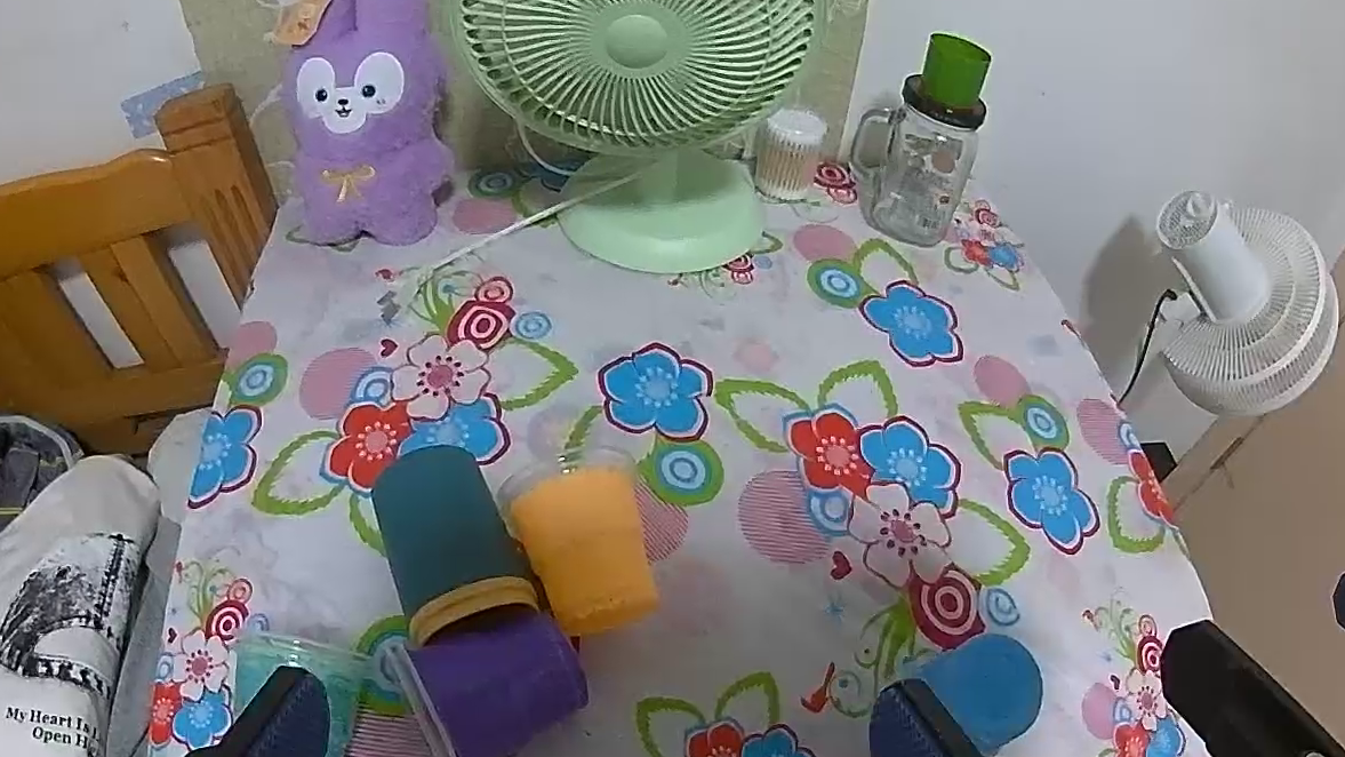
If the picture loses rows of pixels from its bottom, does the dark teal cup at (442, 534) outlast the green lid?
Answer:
No
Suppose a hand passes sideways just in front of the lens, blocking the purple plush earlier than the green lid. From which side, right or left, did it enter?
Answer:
Left
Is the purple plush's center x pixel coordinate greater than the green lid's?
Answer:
No
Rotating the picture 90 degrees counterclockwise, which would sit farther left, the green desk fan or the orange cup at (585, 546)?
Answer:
The green desk fan
